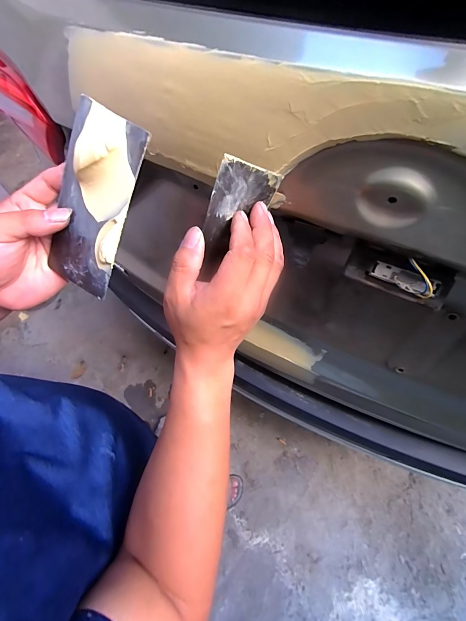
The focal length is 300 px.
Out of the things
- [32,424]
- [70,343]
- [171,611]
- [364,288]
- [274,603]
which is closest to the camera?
[171,611]

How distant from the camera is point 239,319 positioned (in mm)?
237

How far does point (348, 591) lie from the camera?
3.436 ft

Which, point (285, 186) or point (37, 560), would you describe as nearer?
point (37, 560)

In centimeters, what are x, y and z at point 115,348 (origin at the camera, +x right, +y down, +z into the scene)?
(-59.0, 18.4, 146.4)

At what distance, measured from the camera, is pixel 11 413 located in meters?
0.266

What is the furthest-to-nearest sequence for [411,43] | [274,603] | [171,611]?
1. [274,603]
2. [171,611]
3. [411,43]

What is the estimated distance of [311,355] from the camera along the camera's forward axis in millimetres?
485

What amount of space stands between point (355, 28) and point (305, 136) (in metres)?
0.065

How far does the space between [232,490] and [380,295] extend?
1060 mm

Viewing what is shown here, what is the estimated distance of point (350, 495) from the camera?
45.25 inches

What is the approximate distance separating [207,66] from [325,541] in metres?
1.401

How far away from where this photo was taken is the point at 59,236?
9.60 inches

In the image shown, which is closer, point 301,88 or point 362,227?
point 301,88

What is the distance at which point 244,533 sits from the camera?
1105 mm

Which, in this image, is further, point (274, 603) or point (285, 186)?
point (274, 603)

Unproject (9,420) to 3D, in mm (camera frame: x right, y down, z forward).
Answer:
(-202, 98, 263)

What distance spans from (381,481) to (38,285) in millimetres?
1363

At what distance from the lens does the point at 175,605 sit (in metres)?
0.227

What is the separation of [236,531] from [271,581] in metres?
0.183

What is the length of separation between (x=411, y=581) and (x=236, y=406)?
31.94 inches

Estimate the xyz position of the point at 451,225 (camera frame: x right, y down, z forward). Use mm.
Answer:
(159, -62, 223)

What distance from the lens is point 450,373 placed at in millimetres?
388
